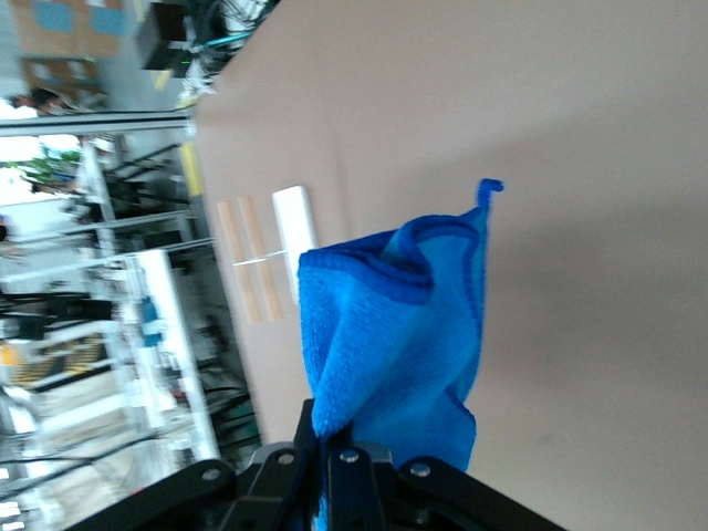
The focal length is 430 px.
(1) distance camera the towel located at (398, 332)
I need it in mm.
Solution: ~134 mm.
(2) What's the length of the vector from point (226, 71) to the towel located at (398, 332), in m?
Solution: ~1.008 m.
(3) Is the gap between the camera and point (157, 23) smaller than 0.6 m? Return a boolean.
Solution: False
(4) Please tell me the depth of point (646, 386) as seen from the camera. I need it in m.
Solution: ~0.405 m.
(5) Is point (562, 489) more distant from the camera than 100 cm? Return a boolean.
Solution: False
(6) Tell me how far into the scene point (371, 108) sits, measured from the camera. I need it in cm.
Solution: ~60.1 cm.
